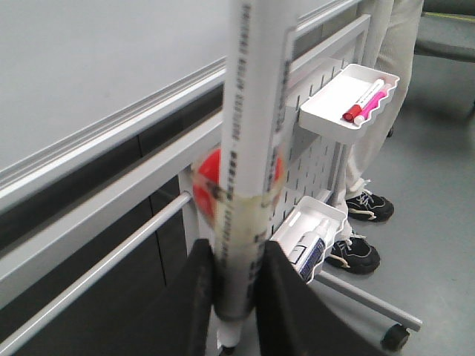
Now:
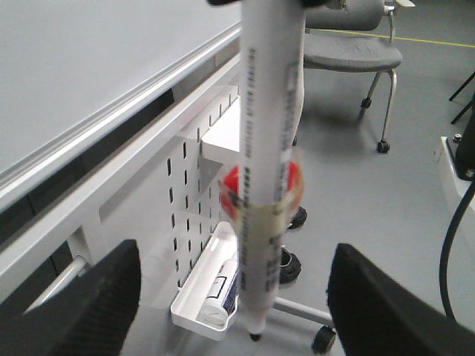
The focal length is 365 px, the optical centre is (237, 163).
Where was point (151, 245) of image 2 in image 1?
hidden
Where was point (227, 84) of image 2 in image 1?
[330, 57]
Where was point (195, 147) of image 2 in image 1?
[293, 115]
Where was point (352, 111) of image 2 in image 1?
[463, 107]
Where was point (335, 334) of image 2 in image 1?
[407, 335]
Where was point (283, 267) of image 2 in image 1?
[361, 258]
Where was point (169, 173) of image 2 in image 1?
hidden
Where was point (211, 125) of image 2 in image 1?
[311, 95]
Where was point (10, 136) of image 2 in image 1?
[151, 69]
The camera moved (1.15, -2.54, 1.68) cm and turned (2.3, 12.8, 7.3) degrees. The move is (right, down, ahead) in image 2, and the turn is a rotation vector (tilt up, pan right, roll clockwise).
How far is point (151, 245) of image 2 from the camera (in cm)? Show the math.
Match in image 1: hidden, so can't triangulate
Depth by eye ≈ 41.6 cm
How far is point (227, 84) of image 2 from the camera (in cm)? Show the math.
Match in image 1: (330, 57)
Lens distortion: small
Corrected for the turn = (330, 57) rotated by (-2.3, -12.8, -7.3) degrees = (234, 70)
Parallax in y = 70 - 84 = -14 px
Pixels from centre = 70 - 163 = -93 px
Depth = (focal length × move down - pixels from centre × move ahead) / parallax = (365 × (-2.54) - (-93) × 1.68) / (-14) = (-927.1 - (-156.24)) / (-14) = -770.86 / (-14) = 55.1 cm
